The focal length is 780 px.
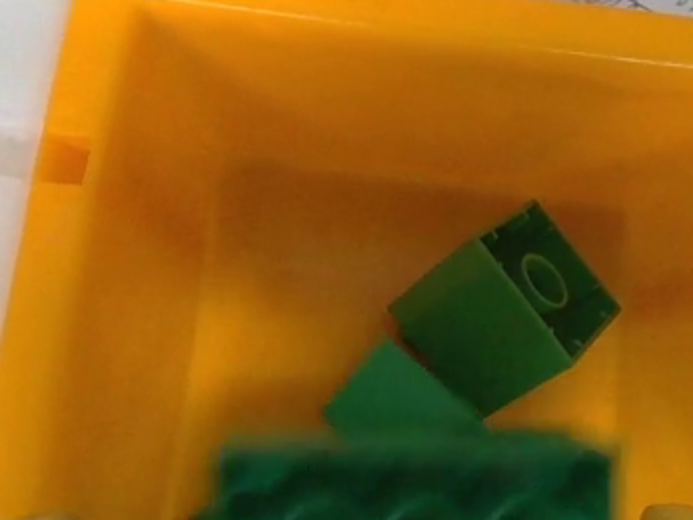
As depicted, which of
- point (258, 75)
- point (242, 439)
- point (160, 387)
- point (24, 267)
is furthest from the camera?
point (242, 439)

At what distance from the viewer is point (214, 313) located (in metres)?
0.180

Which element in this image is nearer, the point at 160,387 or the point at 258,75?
the point at 258,75

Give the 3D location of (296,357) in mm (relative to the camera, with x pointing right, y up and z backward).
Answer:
(-11, -22, -179)

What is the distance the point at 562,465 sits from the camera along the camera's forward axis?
4.80 inches

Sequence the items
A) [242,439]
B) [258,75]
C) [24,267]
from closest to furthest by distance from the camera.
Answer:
[24,267], [258,75], [242,439]

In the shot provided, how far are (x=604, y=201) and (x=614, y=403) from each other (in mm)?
46

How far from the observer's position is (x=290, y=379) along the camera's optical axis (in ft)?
0.584

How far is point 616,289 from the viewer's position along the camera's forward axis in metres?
0.175

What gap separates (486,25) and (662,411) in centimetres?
8.6

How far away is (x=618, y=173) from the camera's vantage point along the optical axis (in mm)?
151

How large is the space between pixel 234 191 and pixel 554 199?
2.87 inches

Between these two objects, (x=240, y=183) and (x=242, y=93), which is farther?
(x=240, y=183)

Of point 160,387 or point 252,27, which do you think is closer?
point 252,27

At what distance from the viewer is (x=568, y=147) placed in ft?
0.469

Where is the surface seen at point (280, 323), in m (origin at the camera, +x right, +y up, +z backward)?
(-0.015, -0.014, -0.180)

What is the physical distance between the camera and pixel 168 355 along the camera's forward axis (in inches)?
6.10

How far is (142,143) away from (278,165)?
0.059 metres

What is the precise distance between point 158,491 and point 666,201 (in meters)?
0.117

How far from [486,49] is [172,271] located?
0.238 ft

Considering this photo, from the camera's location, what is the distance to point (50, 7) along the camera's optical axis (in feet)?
0.367

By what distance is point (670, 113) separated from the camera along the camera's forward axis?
0.123 metres

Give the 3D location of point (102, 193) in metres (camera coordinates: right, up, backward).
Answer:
(-0.034, 0.009, -0.109)
